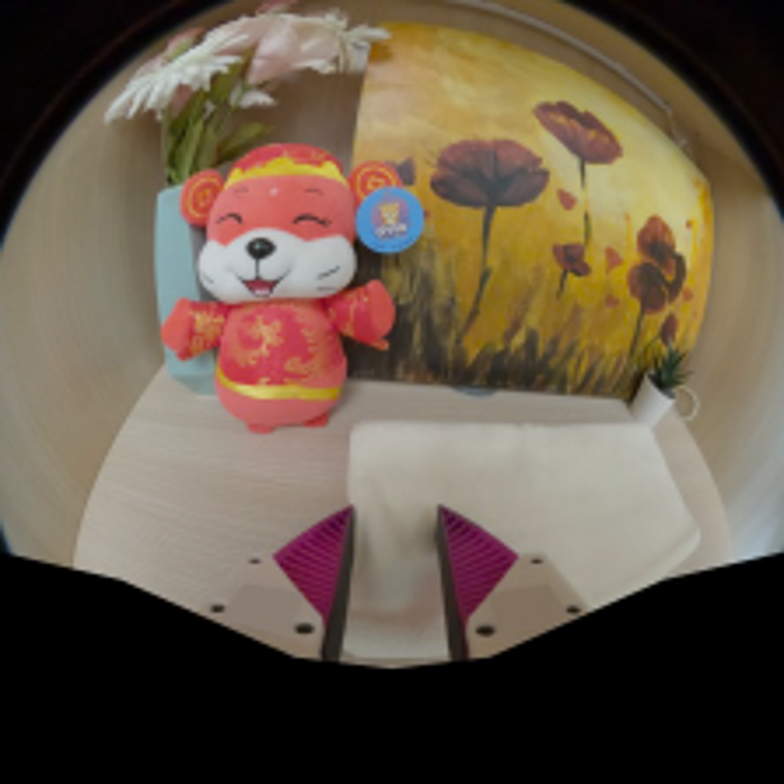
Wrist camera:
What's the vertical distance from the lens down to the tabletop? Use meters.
0.196m
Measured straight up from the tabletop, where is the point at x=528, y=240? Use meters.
0.152m
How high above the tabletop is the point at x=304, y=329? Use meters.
0.092m
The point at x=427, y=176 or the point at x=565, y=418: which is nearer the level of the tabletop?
the point at x=565, y=418
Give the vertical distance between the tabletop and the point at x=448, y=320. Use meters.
0.071m
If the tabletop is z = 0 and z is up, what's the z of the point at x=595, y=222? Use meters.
0.191m
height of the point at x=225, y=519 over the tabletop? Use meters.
0.000m
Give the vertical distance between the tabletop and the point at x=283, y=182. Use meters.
0.187m
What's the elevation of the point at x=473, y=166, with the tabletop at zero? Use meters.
0.206m
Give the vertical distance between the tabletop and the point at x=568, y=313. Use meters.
0.094m
